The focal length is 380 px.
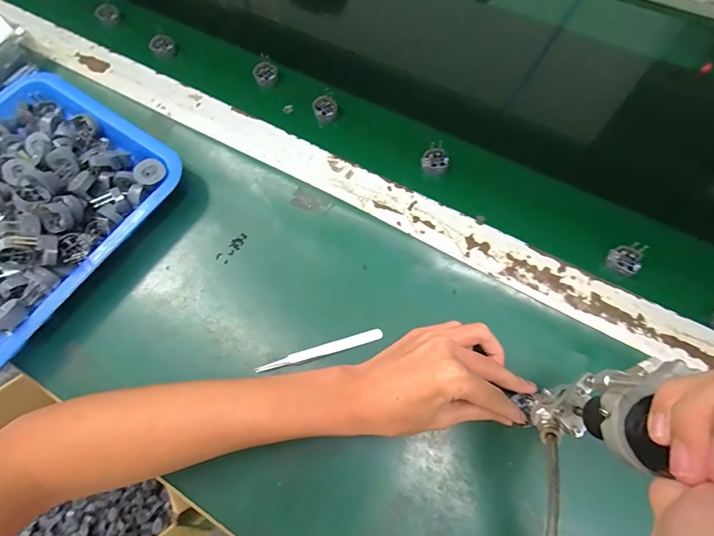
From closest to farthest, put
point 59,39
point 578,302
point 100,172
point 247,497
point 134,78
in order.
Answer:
point 247,497, point 578,302, point 100,172, point 134,78, point 59,39

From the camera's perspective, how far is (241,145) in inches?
16.79

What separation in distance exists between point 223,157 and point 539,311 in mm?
358

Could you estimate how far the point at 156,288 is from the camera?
0.372 meters

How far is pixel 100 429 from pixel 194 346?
0.317 ft

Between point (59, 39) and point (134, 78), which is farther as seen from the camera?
point (59, 39)

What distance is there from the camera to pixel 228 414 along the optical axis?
282 mm

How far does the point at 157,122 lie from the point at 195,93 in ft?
0.205

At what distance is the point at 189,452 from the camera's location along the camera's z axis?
282 mm

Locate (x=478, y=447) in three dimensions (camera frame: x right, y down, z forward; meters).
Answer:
(0.104, 0.152, 0.317)

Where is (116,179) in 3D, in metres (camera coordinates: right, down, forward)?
(-0.242, -0.090, 0.382)

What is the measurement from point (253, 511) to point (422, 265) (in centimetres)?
25.1

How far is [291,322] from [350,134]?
304 mm

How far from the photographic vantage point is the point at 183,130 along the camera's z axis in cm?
43.4

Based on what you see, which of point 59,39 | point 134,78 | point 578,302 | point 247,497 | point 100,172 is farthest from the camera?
point 59,39

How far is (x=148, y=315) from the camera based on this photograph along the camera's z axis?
0.365 meters

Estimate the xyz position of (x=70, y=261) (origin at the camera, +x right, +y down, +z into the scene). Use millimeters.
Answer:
(-263, -7, 347)

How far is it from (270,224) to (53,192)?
20.6 cm

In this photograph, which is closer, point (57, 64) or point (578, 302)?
point (578, 302)

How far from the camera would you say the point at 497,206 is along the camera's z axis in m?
0.536

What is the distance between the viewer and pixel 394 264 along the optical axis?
1.185 ft

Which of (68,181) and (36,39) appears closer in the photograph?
(68,181)

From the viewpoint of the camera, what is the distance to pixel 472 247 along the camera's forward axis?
366 mm
